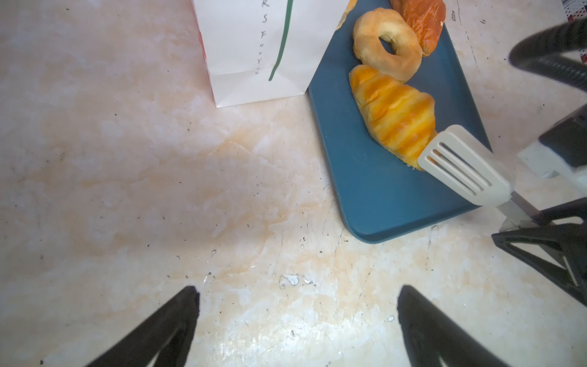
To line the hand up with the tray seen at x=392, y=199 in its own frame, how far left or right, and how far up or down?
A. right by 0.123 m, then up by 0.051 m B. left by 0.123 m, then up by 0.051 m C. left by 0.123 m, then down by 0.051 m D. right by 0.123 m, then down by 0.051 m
D. right by 0.123 m, then down by 0.051 m

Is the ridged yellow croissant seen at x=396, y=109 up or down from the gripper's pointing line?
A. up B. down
A. up

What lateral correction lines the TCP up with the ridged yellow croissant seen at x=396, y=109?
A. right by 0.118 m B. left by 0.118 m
A. right by 0.118 m

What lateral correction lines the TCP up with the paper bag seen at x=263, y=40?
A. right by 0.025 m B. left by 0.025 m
B. left by 0.025 m

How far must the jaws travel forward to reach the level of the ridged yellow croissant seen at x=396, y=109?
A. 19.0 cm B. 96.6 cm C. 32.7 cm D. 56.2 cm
A. 19.0 cm

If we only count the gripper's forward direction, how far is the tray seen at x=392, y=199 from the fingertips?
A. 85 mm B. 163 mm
B. 163 mm

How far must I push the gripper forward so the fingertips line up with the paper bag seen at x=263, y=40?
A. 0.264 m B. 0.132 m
B. 0.132 m

